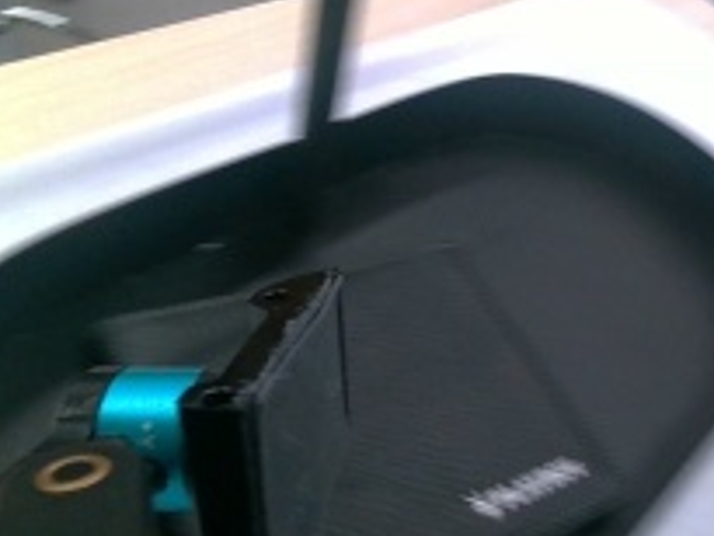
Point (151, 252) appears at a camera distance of 22 cm.
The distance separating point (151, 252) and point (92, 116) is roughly 11 cm.
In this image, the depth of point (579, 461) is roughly 19 cm.
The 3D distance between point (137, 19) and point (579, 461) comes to 146 cm.
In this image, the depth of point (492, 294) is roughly 25 cm.
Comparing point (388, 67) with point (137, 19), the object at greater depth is point (137, 19).
